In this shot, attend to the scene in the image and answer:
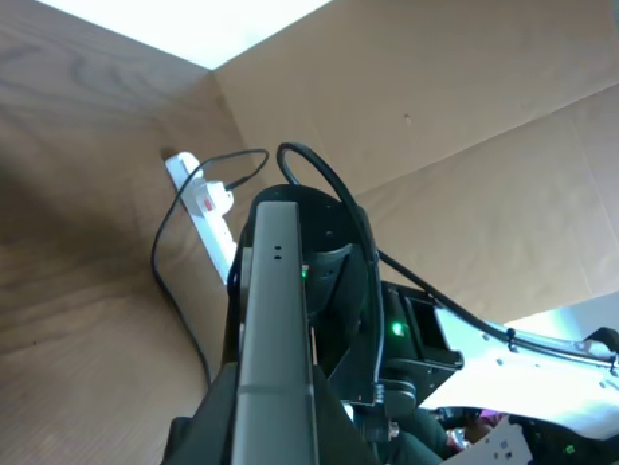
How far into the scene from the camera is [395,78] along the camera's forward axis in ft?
3.162

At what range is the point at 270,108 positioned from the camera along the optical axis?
1030 mm

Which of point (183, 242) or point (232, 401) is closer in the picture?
point (232, 401)

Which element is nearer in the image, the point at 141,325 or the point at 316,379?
the point at 316,379

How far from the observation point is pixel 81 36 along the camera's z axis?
0.558 m

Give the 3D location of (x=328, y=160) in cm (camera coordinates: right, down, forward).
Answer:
(4.2, -16.8, 102.8)

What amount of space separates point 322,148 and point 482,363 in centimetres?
79.3

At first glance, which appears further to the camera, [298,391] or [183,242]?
[183,242]

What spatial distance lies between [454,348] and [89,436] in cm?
28.8

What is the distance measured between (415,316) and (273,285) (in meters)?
0.217

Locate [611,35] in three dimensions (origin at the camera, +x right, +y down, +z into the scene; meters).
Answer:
(0.578, -0.377, 0.864)

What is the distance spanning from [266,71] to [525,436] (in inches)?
34.64

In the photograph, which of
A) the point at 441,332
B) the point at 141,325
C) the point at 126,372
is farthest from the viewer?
the point at 141,325

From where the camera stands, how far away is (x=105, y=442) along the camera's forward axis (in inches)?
13.78

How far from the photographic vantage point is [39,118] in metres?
0.423

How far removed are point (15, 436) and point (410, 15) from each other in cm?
97.5

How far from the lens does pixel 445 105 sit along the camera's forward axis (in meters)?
0.953

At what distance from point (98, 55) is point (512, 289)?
36.56 inches

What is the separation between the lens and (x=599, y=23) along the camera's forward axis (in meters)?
0.864

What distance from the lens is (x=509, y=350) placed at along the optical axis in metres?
0.310

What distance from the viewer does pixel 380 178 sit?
1.012 metres

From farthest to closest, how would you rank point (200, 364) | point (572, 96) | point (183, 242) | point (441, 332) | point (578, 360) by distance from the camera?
1. point (572, 96)
2. point (183, 242)
3. point (200, 364)
4. point (578, 360)
5. point (441, 332)

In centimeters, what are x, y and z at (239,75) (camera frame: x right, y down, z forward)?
(-16.7, -37.2, 102.9)
